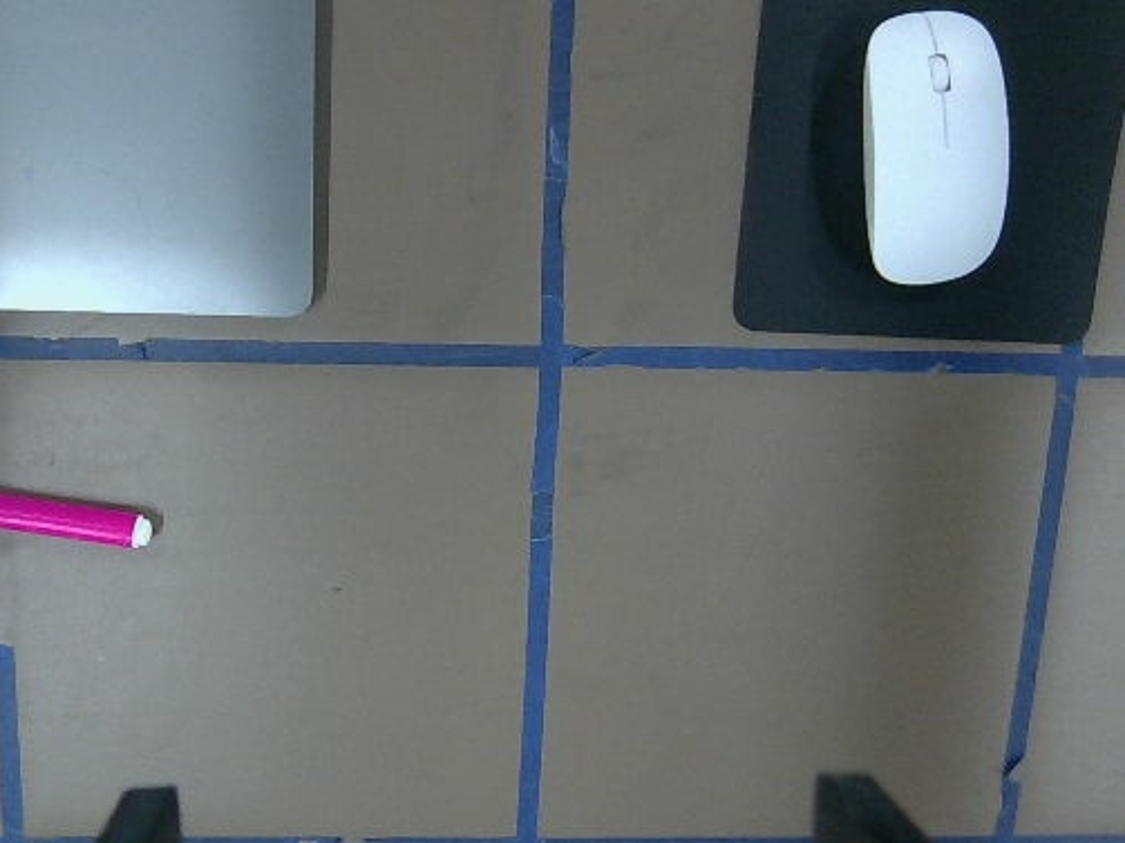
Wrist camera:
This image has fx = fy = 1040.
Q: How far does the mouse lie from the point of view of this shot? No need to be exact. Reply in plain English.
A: Its depth is about 43 cm.
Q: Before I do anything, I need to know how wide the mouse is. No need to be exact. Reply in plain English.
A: 6 cm or so.
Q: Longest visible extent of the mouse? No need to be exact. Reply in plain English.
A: It comes to about 11 cm.
